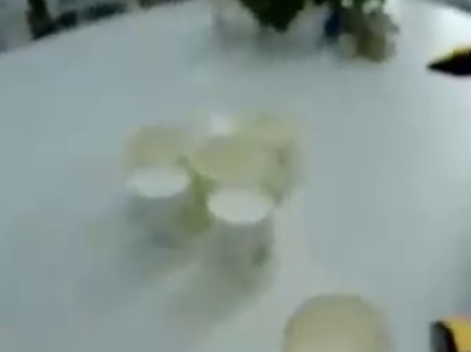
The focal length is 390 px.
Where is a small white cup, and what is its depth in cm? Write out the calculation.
Pixel: (157, 190)
Edge pixels: (160, 168), (160, 241)
Apparent size = 241 - 168 = 73 px
Physical size ≈ 6.4 cm
Depth = focal length · physical size / apparent size = 390 · 6.4 / 73 = 34.2 cm
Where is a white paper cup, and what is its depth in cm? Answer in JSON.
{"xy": [336, 343], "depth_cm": 20.2}
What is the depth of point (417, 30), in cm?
110.8
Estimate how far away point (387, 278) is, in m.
0.331
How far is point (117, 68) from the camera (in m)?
0.805
